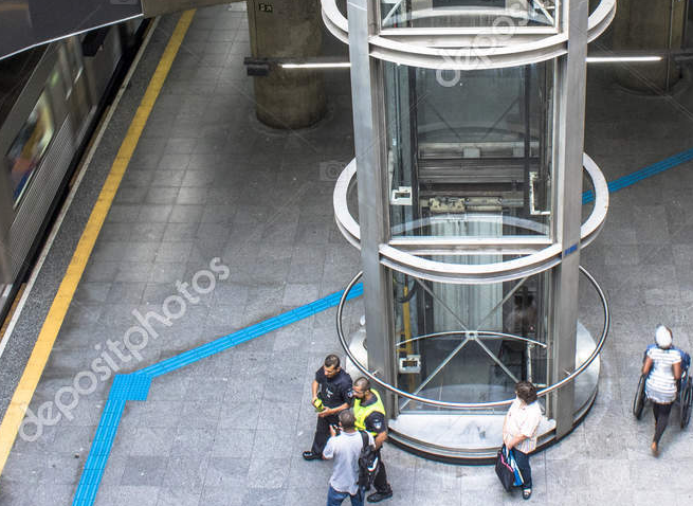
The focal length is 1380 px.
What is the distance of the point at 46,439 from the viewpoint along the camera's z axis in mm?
16692

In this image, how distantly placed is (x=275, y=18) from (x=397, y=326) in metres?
7.28

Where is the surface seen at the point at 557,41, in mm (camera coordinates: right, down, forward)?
(2012, -2014, 13028)

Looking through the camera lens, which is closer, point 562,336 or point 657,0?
point 562,336

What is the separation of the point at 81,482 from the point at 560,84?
705 cm

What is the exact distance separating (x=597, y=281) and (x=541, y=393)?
3016mm

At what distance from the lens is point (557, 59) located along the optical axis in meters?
13.4

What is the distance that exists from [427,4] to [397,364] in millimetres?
4726

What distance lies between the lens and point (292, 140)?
873 inches

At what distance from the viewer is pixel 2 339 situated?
18.3m

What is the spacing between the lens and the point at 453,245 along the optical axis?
47.9 ft

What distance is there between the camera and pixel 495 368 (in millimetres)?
16601

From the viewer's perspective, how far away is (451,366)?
16655mm

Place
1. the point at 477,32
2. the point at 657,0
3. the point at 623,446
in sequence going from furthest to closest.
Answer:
the point at 657,0
the point at 623,446
the point at 477,32

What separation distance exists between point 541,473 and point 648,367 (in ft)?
5.60

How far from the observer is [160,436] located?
1664cm

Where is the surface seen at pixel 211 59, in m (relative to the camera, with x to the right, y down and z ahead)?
(-2.39, -3.42, 24.57)

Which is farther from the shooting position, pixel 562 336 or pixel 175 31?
pixel 175 31

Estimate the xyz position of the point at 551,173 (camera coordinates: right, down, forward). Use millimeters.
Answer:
(2217, -858, 14815)

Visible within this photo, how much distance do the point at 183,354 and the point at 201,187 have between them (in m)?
3.93

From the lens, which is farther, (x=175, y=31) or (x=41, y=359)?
(x=175, y=31)

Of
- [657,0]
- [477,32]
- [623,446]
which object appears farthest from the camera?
[657,0]

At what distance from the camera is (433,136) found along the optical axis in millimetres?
15035
